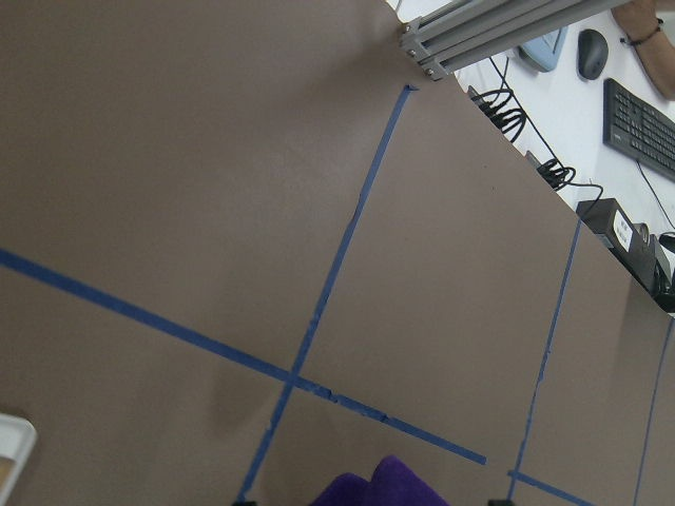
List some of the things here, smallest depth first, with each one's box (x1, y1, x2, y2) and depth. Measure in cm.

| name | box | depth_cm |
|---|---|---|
| white tray | [0, 414, 37, 506] | 31.9 |
| black power supply box | [577, 198, 656, 294] | 93.1 |
| black computer mouse | [578, 30, 609, 80] | 101.2 |
| black keyboard | [603, 79, 675, 179] | 111.9 |

